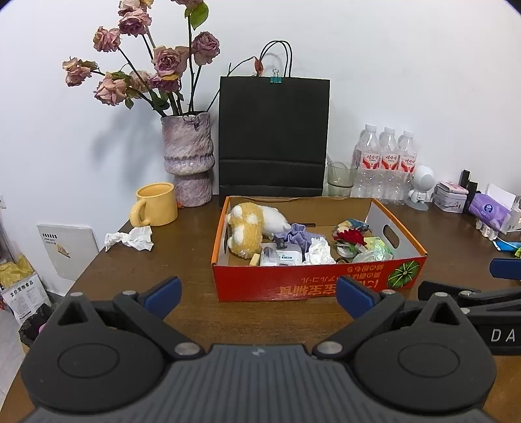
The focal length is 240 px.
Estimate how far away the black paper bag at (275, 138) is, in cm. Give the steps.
Real size ≈ 24.9 cm
Endpoints: (218, 137), (326, 139)
Size in pixels = √((326 − 218)² + (139 − 137)²) = 108 px
Depth = focal length × real size ÷ size in pixels = 240 × 24.9 ÷ 108 = 55.3 cm
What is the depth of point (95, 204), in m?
0.767
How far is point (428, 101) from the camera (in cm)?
54.9
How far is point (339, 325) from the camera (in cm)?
29.8
